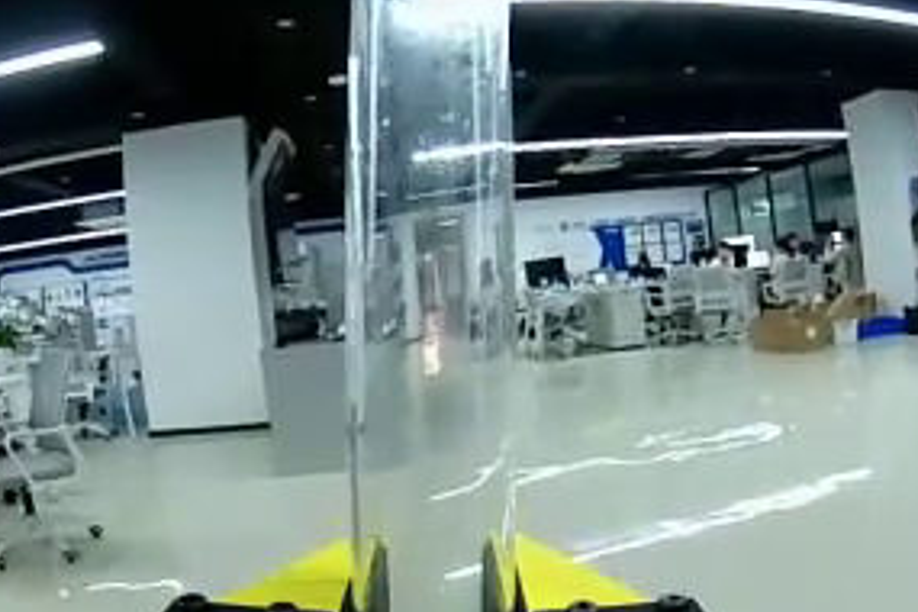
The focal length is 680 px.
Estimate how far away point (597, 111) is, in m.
5.283
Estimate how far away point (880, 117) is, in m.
5.672
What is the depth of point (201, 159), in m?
5.002
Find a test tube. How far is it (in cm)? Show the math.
Location: (426, 69)
Edge pixels: (352, 494), (510, 494)
Apparent size = 510 - 352 = 158 px
True size: about 2.2 cm
Depth = focal length * true size / apparent size = 680 * 2.2 / 158 = 9.5 cm
